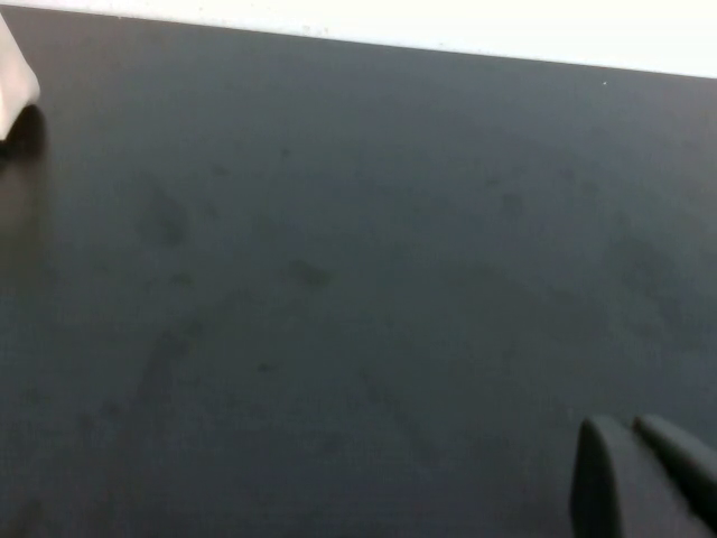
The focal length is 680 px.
How far is point 510,352 located from point 694,464 in centimeters? Answer: Roughly 21.0 cm.
From the camera, how far is point 282,374 in centimeters? Answer: Roughly 27.8 cm.
Give the depth of point 510,352 relative to the camera. (in centimeters) Answer: The depth is 30.6 cm.
Say which is nearer to the lens: point 214,339 or point 515,154. Answer: I'd say point 214,339.
Point 694,464 or point 114,325, farther from camera? Answer: Looks like point 114,325.
